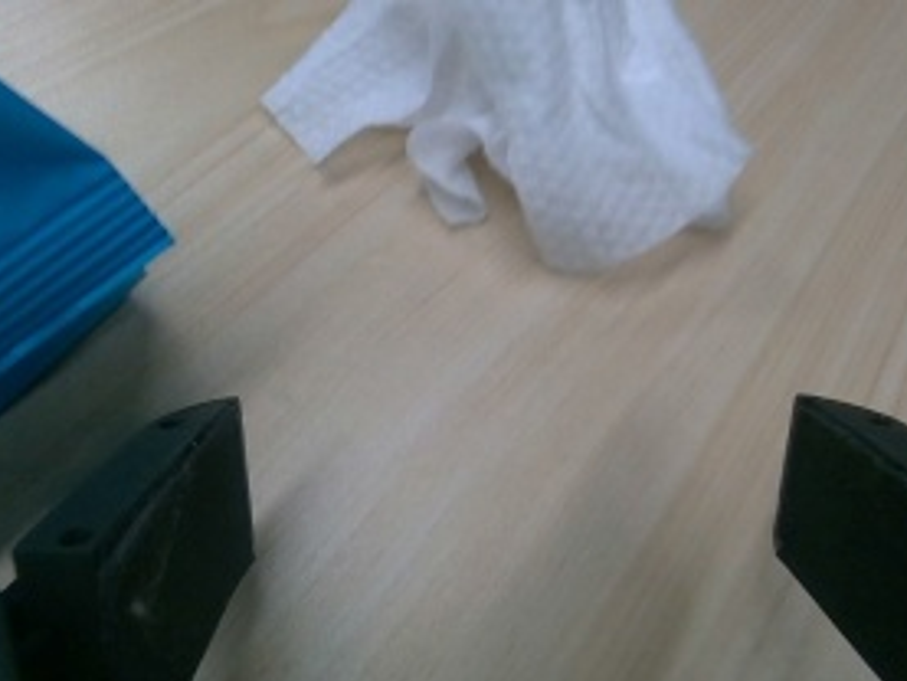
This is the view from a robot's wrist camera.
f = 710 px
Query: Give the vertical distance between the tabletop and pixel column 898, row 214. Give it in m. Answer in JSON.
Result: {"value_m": 0.000}
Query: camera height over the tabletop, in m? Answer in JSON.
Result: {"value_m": 0.111}
